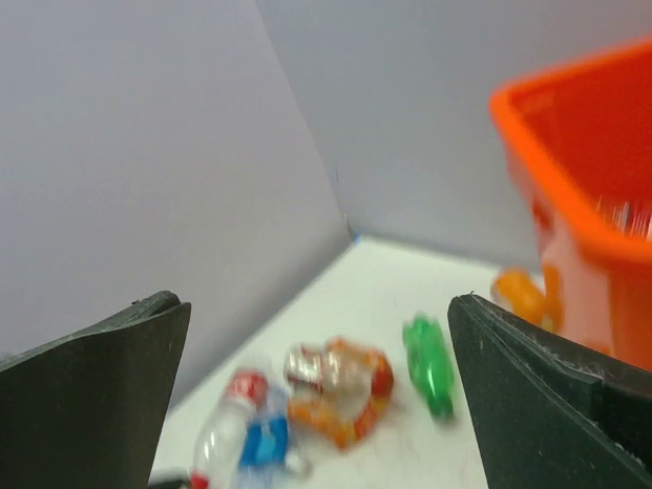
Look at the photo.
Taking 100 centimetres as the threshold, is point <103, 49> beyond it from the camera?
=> nope
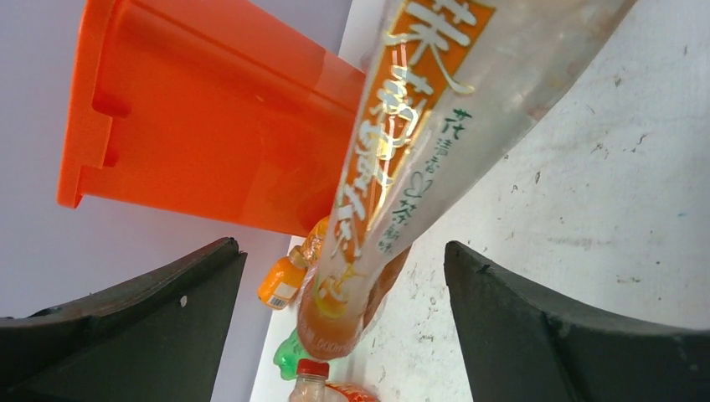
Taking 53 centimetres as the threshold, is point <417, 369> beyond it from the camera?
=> nope
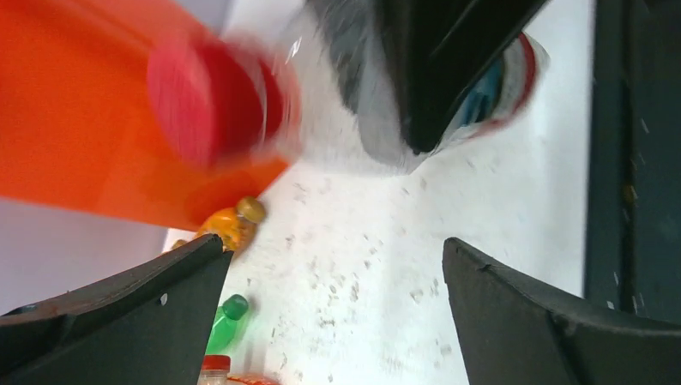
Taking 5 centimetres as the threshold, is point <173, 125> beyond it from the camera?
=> yep
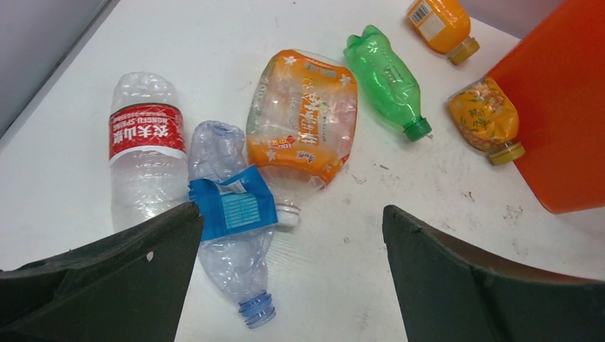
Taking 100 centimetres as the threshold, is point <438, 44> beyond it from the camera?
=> nope
